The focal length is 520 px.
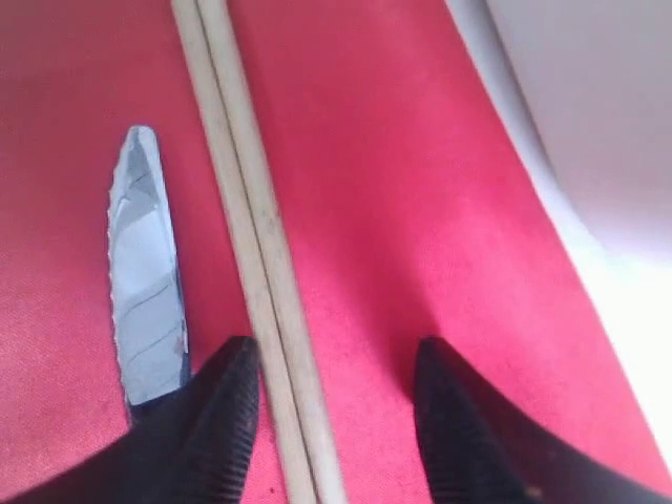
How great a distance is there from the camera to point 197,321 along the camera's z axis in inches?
4.68

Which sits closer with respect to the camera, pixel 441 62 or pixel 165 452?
pixel 165 452

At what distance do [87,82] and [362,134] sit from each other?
66 millimetres

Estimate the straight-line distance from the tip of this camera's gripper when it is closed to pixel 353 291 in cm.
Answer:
2.0

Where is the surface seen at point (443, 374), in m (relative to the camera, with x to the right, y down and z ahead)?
(0.021, 0.027, 0.098)

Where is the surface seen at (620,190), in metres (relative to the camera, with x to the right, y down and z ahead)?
(0.062, -0.009, 0.113)

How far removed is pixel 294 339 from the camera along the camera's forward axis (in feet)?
0.387

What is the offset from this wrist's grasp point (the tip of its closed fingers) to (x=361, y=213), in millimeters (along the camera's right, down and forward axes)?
(5, -38, 4)

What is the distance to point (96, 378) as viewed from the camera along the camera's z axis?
0.116 metres

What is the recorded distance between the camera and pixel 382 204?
0.125 meters

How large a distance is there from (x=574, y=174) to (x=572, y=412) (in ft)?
0.183

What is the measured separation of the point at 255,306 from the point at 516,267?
0.205 ft

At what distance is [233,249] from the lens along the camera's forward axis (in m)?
0.120

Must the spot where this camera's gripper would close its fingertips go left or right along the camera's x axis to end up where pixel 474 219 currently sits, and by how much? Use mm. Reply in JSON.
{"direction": "right", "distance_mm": 32}

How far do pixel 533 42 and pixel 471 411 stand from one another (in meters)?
0.083

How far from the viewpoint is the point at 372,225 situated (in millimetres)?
124

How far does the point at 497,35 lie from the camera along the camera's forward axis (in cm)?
12.7

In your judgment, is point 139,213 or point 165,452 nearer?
point 165,452

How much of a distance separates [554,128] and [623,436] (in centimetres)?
7.4

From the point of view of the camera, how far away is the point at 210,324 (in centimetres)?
11.9

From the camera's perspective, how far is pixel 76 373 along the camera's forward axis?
116mm

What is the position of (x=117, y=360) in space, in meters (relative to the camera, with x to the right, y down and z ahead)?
(-0.048, 0.029, 0.117)

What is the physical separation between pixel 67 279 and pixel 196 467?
0.215 ft
